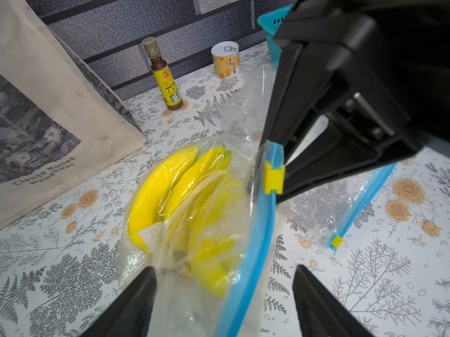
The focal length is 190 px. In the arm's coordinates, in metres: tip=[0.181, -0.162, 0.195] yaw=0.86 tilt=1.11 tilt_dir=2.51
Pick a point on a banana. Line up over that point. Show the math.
Banana: at (165, 174)
Spot straight below the gripper: (244, 300)
Offset right in the picture: about -0.078 m
Offset up in the picture: about 0.110 m
Picture right, in the arm's axes = (cos(yaw), sin(yaw)) = (cos(0.86), sin(0.86)) = (0.652, 0.758)
Picture up, in the arm's axes = (-sin(yaw), cos(yaw)) = (-0.758, 0.652)
Move = offset right * picture right + offset up * picture up = -0.078 * (0.652, 0.758) + 0.110 * (-0.758, 0.652) = (-0.134, 0.013) m
New position = tip + move = (0.181, -0.162) + (-0.134, 0.013) = (0.047, -0.149) m
Length of the move = sqrt((-0.134)^2 + 0.013^2) = 0.135 m
Lined up before the move (within 0.02 m)? 0.135 >= 0.02, so no
